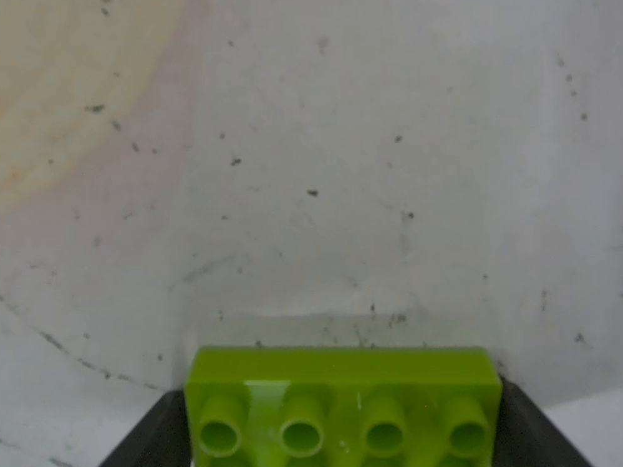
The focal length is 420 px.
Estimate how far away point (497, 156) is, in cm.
8.0
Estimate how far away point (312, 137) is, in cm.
7.9
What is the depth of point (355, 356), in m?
0.09
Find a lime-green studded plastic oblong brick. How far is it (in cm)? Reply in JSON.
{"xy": [317, 428], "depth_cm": 8.2}
